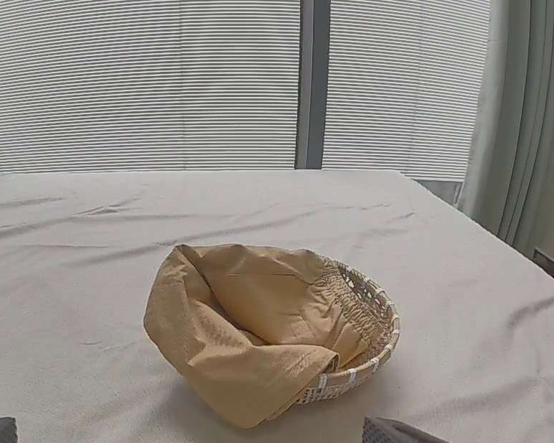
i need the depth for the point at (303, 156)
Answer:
1.49 m
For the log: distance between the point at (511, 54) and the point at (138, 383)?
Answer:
1.66 m
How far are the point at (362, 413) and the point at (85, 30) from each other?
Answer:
1.53 m
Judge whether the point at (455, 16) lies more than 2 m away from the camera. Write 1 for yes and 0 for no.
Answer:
0
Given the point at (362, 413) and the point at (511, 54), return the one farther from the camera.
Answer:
The point at (511, 54)
